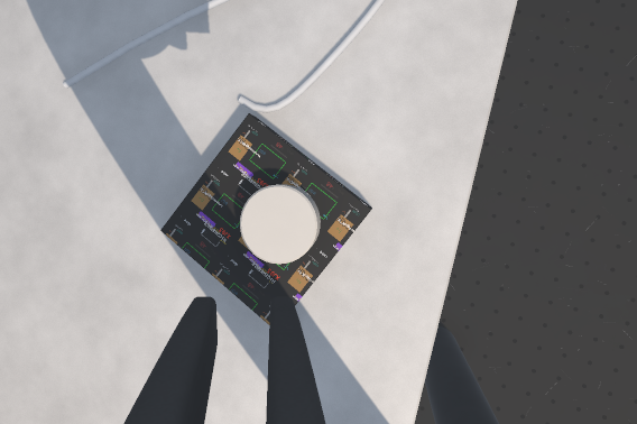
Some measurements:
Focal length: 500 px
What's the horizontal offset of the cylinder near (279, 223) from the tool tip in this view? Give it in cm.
right: 1.0 cm

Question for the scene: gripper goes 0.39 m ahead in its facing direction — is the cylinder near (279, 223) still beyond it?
nope

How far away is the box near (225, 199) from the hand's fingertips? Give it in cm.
26.2 cm

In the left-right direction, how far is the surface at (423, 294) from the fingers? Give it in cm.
right: 12.4 cm

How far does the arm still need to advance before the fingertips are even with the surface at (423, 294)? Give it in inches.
8.9 in

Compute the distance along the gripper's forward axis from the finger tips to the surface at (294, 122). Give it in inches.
11.4 in

